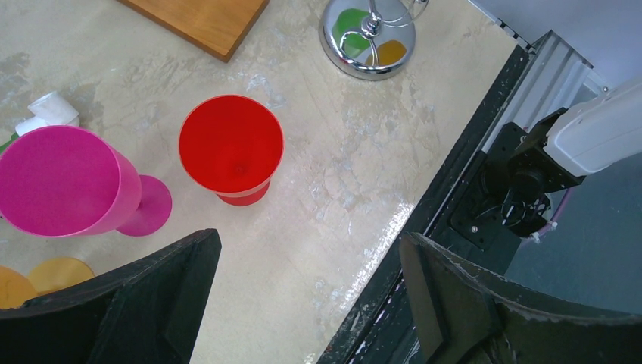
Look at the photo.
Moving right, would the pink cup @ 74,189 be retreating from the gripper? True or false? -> false
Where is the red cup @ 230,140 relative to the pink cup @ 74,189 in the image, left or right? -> right
